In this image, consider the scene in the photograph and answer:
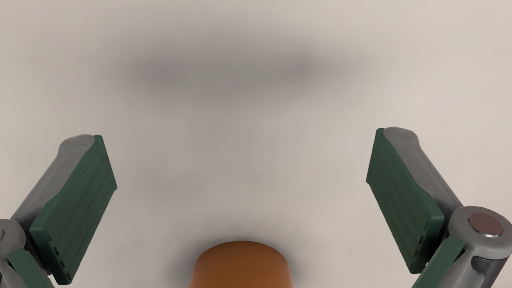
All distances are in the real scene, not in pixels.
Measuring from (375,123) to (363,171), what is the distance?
4.0 cm

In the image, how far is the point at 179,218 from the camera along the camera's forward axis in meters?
0.281

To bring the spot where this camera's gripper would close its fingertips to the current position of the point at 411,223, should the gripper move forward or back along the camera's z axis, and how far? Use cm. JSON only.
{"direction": "back", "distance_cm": 3.2}

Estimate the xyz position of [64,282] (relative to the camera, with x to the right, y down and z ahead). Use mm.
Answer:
(-55, 40, 105)

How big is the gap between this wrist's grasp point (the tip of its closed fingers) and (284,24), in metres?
0.095

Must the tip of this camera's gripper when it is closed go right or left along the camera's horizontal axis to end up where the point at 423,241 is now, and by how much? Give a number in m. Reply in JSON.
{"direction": "right", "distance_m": 0.051}

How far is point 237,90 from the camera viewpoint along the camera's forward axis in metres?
0.219

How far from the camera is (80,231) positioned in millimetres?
111

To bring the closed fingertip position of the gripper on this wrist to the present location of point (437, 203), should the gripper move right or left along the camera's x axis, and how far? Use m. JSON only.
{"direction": "right", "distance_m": 0.055}

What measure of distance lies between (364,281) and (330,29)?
23.9cm

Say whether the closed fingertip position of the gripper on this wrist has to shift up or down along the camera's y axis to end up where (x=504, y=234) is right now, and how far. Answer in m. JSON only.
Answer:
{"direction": "down", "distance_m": 0.017}

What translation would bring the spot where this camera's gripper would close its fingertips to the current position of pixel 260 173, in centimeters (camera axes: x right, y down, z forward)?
(0.9, 1.6, 12.1)

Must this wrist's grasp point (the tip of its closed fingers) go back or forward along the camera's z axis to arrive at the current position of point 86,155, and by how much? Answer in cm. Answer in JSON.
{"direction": "back", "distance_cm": 1.8}

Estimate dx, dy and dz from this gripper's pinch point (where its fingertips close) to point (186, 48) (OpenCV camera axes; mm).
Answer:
(-33, -58, 67)

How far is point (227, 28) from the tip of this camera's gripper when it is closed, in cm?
9.2

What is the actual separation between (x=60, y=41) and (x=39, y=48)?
0.013m

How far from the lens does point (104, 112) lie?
0.740 feet

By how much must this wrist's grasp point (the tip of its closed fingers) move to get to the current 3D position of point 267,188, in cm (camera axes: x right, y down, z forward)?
(1.4, 2.8, 12.9)

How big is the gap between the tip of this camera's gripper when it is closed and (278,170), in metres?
0.122

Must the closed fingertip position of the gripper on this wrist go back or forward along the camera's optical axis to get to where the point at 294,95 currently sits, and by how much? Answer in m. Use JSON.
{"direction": "forward", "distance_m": 0.086}
